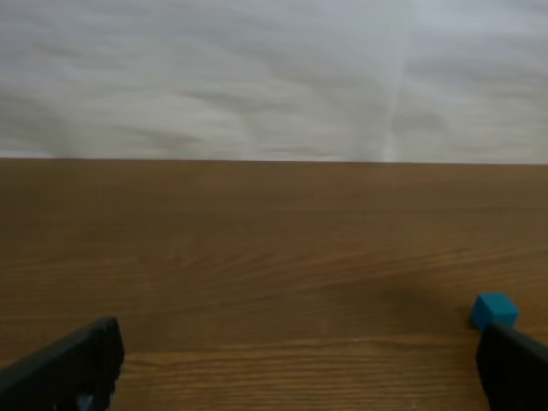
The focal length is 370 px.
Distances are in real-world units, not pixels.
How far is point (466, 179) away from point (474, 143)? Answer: 0.094 metres
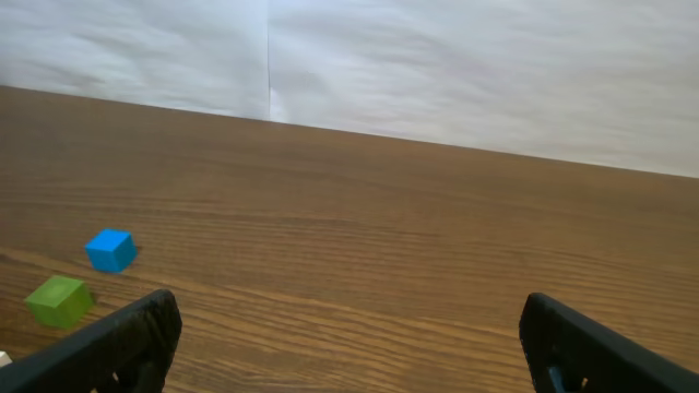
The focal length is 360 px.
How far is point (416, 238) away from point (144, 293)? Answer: 0.270 metres
